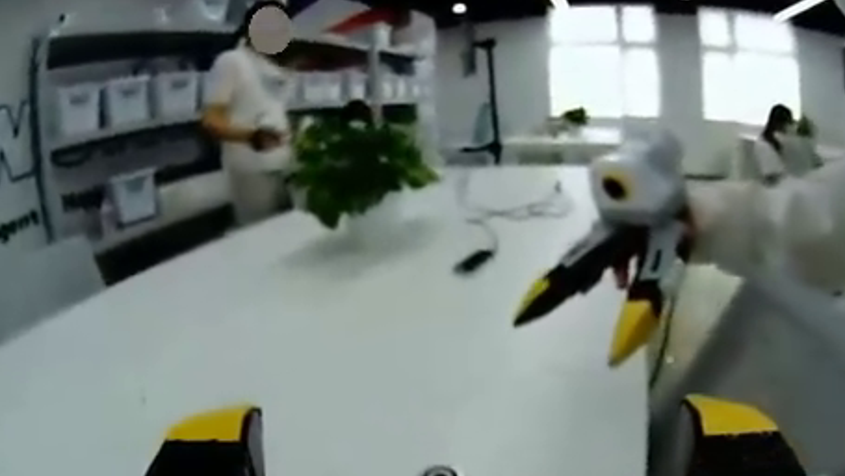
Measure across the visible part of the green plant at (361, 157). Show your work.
Real span: about 27.9 cm
Edge pixels: (297, 187), (409, 135)
Apparent span = sqrt((409 - 297)^2 + (187 - 135)^2) = 123 px
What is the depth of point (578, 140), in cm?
333.7
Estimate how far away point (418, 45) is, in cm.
417.0
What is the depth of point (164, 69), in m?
1.921
